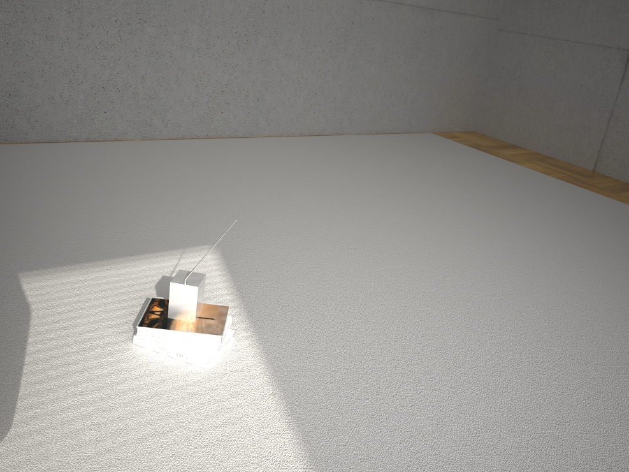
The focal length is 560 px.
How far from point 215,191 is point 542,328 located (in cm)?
186

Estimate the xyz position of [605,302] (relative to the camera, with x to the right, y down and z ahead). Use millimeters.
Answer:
(1343, 303, 2626)

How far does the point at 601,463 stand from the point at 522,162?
379 centimetres

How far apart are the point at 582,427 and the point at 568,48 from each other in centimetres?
436

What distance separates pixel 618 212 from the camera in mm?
3999

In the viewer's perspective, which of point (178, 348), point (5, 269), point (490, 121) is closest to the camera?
point (178, 348)

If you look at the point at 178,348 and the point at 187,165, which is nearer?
the point at 178,348

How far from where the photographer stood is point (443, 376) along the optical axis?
1927 mm

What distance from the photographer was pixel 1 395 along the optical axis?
5.13 feet

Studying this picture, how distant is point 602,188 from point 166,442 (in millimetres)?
4226

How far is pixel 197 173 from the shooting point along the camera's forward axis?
349cm

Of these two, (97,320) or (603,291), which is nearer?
(97,320)

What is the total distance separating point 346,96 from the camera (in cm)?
490

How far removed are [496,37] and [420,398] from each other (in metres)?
4.95

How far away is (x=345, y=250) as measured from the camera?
8.98 ft

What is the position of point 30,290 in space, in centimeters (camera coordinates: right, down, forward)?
(-101, 19, 204)

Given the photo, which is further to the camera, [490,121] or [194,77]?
[490,121]

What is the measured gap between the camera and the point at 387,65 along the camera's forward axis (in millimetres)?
5025

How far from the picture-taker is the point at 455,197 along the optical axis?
12.4ft

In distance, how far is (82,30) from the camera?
3468 millimetres

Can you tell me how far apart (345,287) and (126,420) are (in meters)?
1.10

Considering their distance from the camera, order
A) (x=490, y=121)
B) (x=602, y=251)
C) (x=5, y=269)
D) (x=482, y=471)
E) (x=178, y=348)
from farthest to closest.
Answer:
(x=490, y=121) > (x=602, y=251) > (x=5, y=269) > (x=178, y=348) > (x=482, y=471)

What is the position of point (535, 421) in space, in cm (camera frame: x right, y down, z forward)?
(68, 57, 178)
